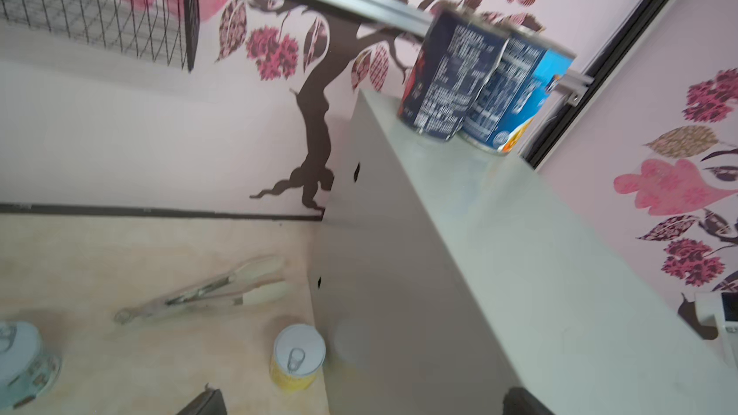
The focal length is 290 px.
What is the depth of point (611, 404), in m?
0.165
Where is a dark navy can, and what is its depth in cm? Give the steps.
Pixel: (462, 47)
Edges: (416, 60), (481, 88)
Apparent size = √((481 − 416)² + (88 − 60)²) = 71 px
Physical size ≈ 7.1 cm
Depth = focal length × physical size / apparent size = 290 × 7.1 / 71 = 29.0 cm
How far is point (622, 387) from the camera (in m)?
0.176
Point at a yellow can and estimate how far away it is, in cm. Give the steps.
Pixel: (299, 354)
Edges: (272, 352), (322, 364)
Apparent size = √((322 − 272)² + (364 − 352)²) = 51 px
Physical size ≈ 7.1 cm
Depth = focal length × physical size / apparent size = 290 × 7.1 / 51 = 40.4 cm
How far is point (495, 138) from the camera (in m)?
0.346
